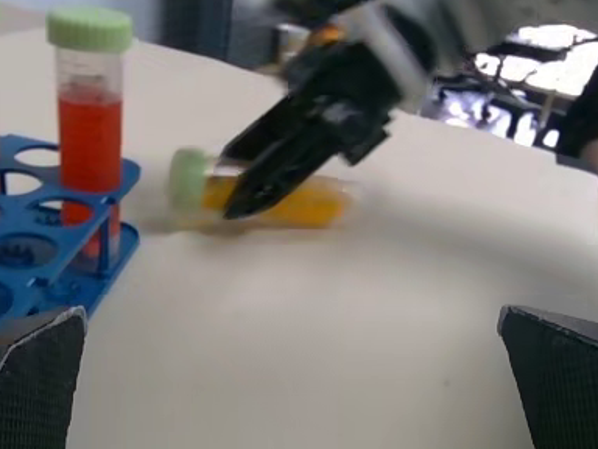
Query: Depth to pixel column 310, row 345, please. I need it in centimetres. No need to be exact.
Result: 27 centimetres
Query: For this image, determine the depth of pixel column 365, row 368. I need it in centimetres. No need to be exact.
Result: 27 centimetres
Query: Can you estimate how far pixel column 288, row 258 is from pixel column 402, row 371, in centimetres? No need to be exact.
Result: 10 centimetres
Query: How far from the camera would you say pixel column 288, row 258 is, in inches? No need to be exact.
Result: 13 inches
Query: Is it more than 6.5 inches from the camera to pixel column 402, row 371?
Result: yep
